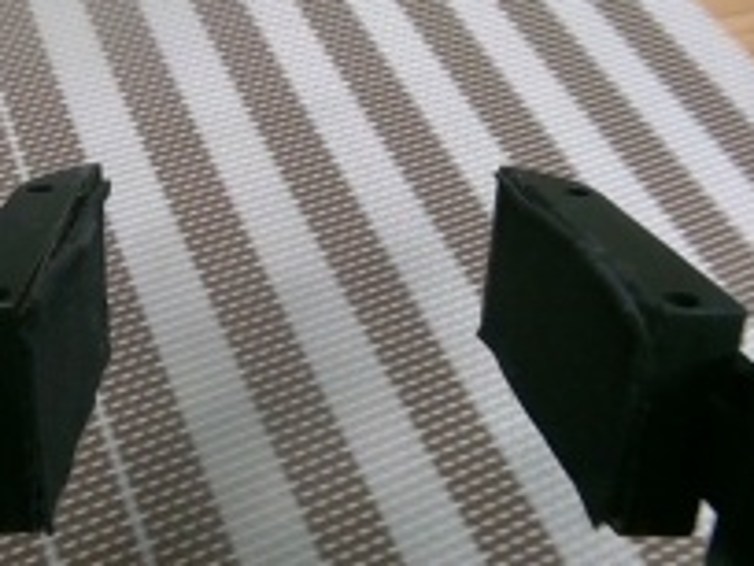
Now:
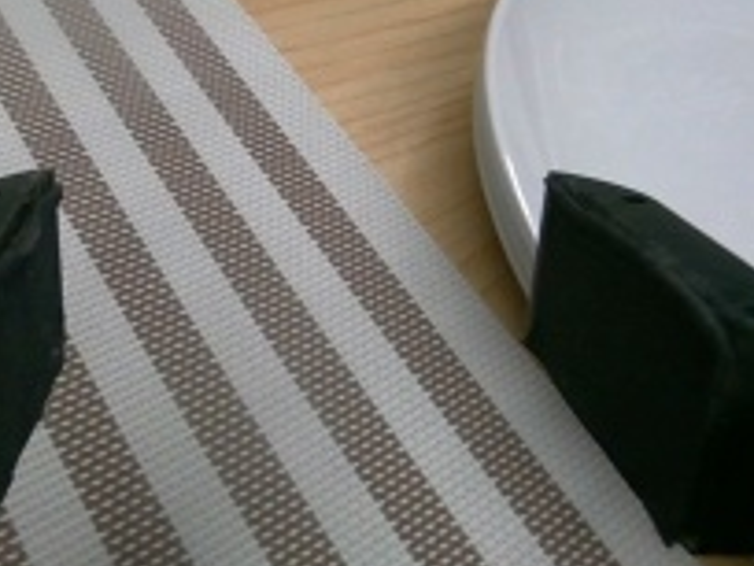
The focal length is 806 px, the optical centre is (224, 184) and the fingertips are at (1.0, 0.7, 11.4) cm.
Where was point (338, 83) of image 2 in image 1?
[744, 12]
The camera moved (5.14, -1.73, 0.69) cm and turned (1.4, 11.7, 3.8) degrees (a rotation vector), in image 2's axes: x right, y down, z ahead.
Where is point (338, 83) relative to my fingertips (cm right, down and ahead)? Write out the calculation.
Same point in image 1: (744, 12)
Lens distortion: small
Corrected for the turn = (744, 12) rotated by (-1.4, -11.7, -3.8) degrees = (524, 23)
Disparity in x = 524 - 338 = 186 px
Pixels from centre = 524 - 224 = 300 px
Depth = (focal length · move right - pixels from centre · move ahead) / disparity = (806 · 5.14 - 300 · 0.69) / 186 = (4142.84 - 207) / 186 = 3935.84 / 186 = 21.2 cm
Right of the camera = (x - centre x) · depth / focal length = (338 - 224) · 21.2 / 806 = 3.0 cm
Down from the camera = (y - centre y) · depth / focal length = (83 - 184) · 21.2 / 806 = -2.7 cm
From the fingertips = (right, down, depth) - fingertips = (3.0, -2.7, 21.2) - (1.0, 0.7, 11.4) = (2.0, -3.4, 9.8) cm
Between the fingers? no
